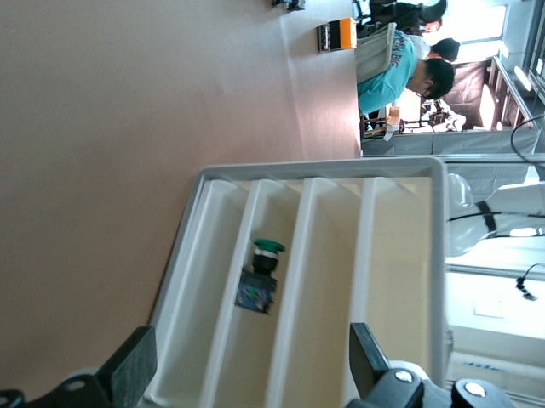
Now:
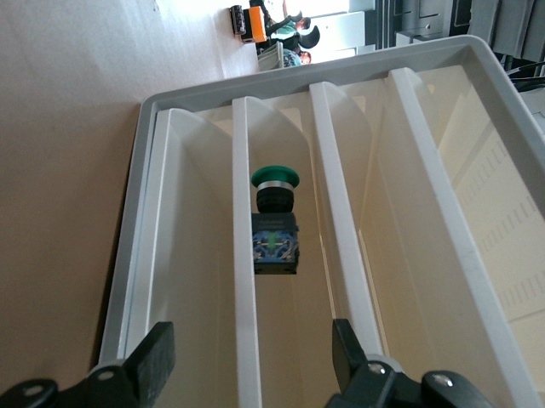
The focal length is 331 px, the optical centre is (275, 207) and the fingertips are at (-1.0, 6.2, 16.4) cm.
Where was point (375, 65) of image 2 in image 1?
[356, 171]
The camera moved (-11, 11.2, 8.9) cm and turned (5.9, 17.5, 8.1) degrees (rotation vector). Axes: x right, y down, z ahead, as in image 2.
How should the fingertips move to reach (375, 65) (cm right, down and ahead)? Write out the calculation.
Match in image 1: (356, 171)
Lens distortion: small
Corrected for the turn = (356, 171) rotated by (-5.9, -17.5, -8.1) degrees = (250, 202)
Parallax in y = 202 - 65 = 137 px
Pixels from centre = 202 - 207 = -5 px
Depth = (focal length * move down - pixels from centre * move ahead) / parallax = (331 * 11.2 - (-5) * 8.9) / 137 = (3707.2 - (-44.5)) / 137 = 3751.7 / 137 = 27.4 cm
Right of the camera: about 8.4 cm
Down from the camera: about -11.9 cm
Offset = (right, down, depth) - fingertips = (8.4, -11.9, 27.4) - (-1.0, 6.2, 16.4) = (9.4, -18.1, 11.0) cm
Between the fingers? no
